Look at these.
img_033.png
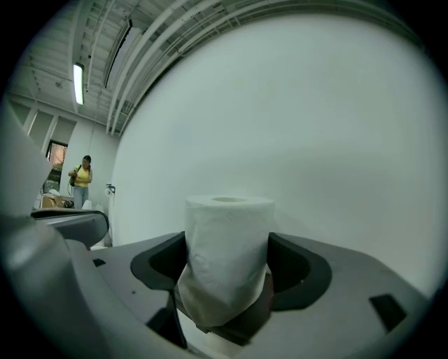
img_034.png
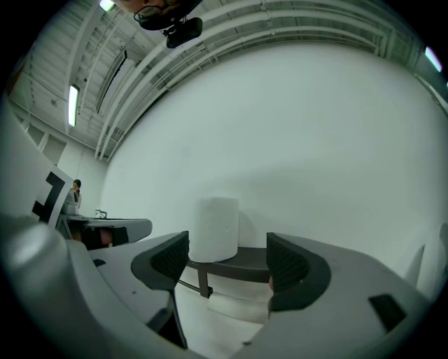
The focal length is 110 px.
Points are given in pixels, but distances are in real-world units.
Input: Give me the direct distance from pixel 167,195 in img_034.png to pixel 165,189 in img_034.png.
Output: 3.1 centimeters
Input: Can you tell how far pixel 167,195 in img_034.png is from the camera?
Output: 41.1 centimeters
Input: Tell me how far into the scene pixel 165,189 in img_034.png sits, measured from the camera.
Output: 42.7 centimeters
